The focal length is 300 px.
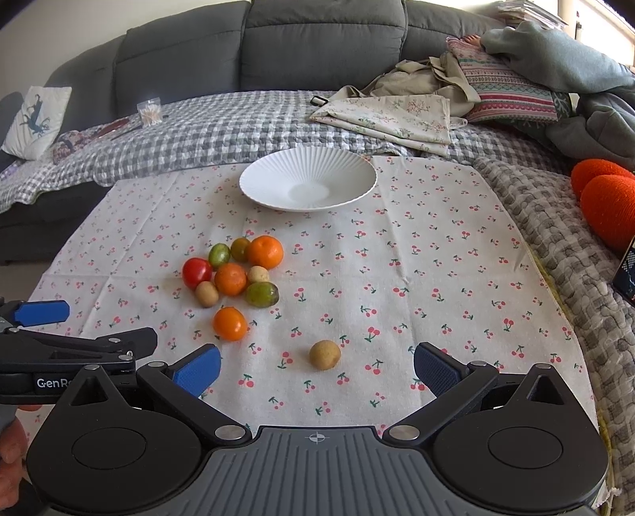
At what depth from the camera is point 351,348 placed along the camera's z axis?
0.272 m

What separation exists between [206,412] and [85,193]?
81.1 centimetres

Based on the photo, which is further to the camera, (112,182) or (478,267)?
(112,182)

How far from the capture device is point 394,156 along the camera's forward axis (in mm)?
537

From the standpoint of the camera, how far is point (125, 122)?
87.6 cm

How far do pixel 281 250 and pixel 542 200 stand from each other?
0.405m

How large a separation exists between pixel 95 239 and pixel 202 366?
48.0 centimetres

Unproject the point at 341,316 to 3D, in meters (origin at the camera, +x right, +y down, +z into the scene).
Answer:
(0.024, 0.059, 0.298)

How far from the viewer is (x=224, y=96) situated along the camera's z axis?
0.885 meters

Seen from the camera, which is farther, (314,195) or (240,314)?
(314,195)

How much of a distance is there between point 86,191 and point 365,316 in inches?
29.53

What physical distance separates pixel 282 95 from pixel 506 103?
662mm

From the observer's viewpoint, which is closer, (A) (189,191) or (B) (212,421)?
(B) (212,421)

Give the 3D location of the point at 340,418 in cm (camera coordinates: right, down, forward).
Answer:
(1.9, 13.2, 21.9)

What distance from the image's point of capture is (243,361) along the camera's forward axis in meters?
0.263

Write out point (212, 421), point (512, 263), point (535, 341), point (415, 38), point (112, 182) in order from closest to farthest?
1. point (212, 421)
2. point (535, 341)
3. point (512, 263)
4. point (112, 182)
5. point (415, 38)

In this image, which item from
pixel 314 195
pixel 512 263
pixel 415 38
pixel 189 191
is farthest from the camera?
pixel 415 38

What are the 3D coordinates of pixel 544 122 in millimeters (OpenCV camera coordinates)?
(554, -342, 514)

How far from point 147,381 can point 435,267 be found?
33.6 centimetres

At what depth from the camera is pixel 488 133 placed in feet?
1.921

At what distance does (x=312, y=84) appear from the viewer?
2.923 feet

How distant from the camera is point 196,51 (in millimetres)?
858

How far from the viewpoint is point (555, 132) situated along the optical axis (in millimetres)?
483
